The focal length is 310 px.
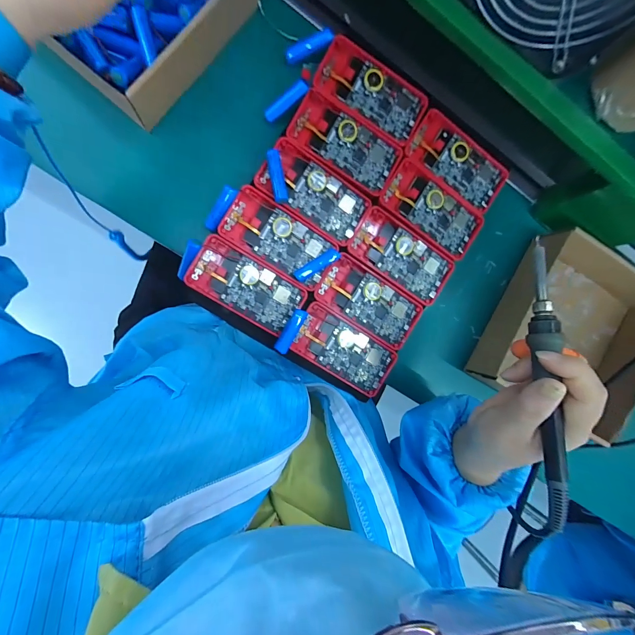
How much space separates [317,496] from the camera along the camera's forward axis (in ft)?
0.758

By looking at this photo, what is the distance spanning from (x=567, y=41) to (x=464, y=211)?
0.499 feet

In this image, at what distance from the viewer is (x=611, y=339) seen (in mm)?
452

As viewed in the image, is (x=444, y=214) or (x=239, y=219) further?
(x=444, y=214)

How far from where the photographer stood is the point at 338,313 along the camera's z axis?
35.8 centimetres

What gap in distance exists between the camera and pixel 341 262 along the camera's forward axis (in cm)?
35.4

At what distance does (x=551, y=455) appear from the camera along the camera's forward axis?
22.1cm

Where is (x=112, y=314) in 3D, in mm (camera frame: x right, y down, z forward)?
(-341, -4, 491)

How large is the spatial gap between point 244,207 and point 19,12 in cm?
19.3

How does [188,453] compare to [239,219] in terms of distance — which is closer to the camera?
[188,453]

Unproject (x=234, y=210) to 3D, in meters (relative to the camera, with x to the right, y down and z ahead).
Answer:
(-0.091, -0.115, 0.333)

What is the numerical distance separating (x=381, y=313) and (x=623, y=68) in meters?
0.285

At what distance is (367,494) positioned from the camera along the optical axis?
0.216 m

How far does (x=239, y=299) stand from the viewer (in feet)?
1.097

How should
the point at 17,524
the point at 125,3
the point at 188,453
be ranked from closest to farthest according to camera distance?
the point at 17,524 < the point at 188,453 < the point at 125,3

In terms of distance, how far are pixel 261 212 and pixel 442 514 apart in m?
0.379

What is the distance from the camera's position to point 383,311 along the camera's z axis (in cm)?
36.6

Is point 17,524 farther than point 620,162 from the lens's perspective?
No

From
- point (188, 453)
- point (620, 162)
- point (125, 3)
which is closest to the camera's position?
point (188, 453)

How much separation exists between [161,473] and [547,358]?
26.2cm

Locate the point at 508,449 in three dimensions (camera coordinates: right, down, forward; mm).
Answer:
(146, 102, 238)

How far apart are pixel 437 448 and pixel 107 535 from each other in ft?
0.900

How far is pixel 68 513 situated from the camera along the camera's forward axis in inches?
5.24
